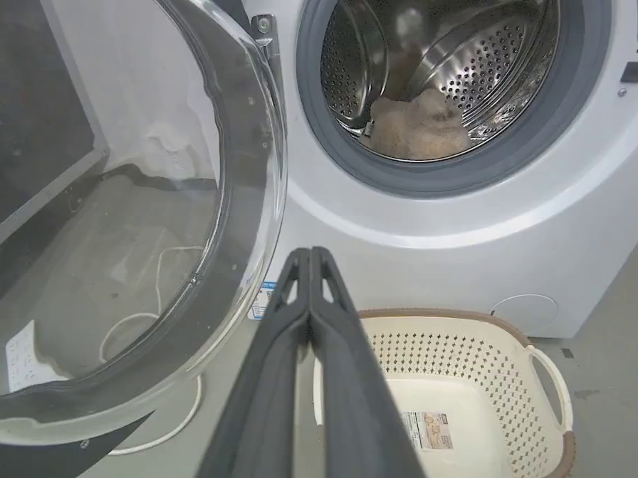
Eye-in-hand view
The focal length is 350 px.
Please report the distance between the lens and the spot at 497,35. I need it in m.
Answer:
0.639 meters
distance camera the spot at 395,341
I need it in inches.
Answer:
22.6 inches
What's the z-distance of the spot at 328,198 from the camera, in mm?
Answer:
516 millimeters
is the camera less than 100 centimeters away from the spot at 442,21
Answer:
yes
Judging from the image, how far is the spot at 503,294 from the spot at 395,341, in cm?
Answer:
19.4 centimeters
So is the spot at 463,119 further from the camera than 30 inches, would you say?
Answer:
no
